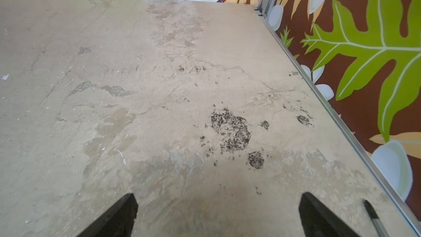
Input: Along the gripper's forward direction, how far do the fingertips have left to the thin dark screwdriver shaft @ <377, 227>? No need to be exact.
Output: 0.04 m more.
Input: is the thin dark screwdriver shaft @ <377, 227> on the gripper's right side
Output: yes
